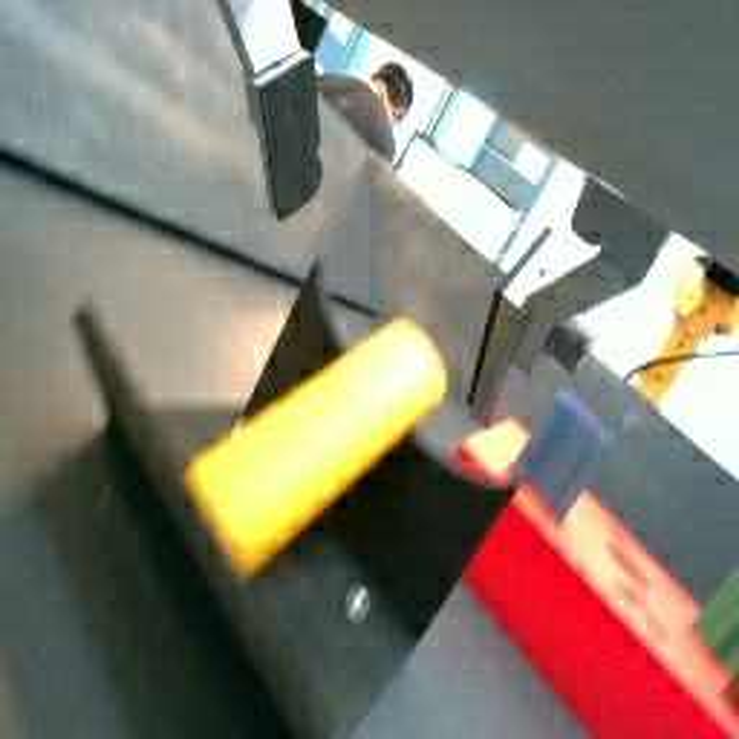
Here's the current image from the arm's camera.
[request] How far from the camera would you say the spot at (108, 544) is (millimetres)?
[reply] 137 millimeters.
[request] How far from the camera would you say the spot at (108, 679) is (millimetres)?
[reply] 111 millimeters.
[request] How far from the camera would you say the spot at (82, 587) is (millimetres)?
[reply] 123 millimeters.
